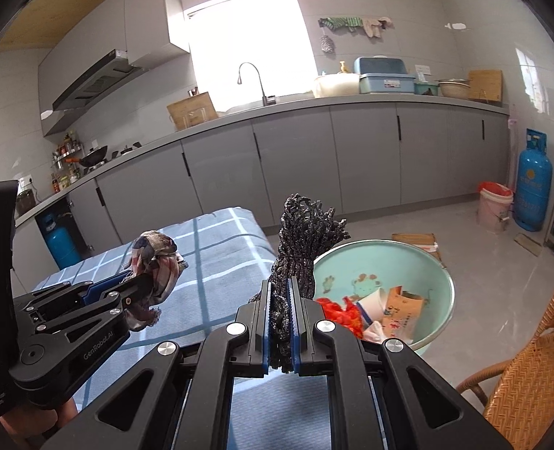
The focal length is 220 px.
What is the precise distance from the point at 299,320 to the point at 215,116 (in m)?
1.707

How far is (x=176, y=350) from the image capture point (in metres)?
0.063

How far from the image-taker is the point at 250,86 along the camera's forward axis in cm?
147.5

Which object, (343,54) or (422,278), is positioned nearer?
(422,278)

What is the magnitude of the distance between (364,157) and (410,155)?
314mm

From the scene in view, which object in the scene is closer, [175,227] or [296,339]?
[296,339]

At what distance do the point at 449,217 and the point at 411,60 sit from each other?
1362 millimetres

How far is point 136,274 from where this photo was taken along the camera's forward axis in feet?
0.513

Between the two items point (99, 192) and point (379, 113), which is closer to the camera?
point (379, 113)

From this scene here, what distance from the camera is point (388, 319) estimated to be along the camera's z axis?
0.991 ft

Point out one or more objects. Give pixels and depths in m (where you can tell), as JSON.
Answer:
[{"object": "wicker chair", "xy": [525, 375]}, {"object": "plaid rag", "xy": [157, 259], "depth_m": 0.161}, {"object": "pink bucket", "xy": [495, 205]}, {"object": "mint green basin", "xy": [405, 255], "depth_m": 0.325}, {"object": "blue gas cylinder", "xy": [535, 187]}]

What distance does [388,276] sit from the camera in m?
0.361

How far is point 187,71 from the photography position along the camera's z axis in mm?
1398

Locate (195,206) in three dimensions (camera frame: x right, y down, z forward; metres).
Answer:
(-0.511, -0.116, 1.337)

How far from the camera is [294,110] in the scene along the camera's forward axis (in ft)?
3.505

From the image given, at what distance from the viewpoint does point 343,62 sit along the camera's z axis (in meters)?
1.213

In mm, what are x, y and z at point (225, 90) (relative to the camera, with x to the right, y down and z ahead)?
(-393, -1042, 1486)

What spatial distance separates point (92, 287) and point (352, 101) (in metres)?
1.267
